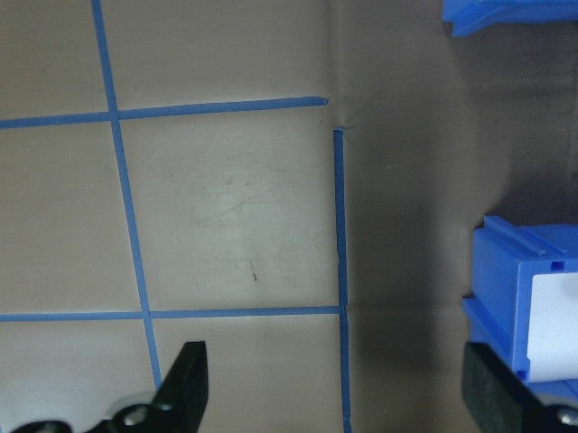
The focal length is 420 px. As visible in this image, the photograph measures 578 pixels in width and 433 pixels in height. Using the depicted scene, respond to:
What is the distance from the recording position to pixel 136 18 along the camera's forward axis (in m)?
0.419

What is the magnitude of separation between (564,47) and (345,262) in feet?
0.992

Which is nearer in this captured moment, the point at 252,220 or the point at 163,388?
the point at 163,388

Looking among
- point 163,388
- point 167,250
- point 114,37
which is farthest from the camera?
point 167,250

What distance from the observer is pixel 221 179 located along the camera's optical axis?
0.457 m

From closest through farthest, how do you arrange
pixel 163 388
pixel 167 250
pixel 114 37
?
pixel 163 388 → pixel 114 37 → pixel 167 250

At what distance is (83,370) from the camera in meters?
0.536

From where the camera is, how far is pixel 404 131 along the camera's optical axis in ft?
1.409

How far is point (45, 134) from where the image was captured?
18.03 inches

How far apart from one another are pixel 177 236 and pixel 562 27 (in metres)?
0.445

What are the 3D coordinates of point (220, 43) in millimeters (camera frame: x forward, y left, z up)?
(420, 72, 174)

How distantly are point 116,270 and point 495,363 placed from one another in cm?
45.9

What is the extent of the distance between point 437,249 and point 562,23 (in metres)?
0.248

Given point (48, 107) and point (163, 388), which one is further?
point (48, 107)

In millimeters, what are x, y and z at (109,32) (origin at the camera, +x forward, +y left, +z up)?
(425, 186, 188)

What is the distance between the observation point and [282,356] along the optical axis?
509mm

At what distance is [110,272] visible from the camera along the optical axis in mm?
496

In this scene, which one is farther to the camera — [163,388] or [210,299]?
[210,299]

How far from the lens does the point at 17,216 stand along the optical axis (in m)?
0.486

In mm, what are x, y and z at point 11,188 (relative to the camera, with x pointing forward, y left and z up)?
(478, 323, 32)

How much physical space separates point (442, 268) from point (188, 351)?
0.388 meters

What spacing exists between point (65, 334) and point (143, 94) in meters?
0.316

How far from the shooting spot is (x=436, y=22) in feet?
1.315
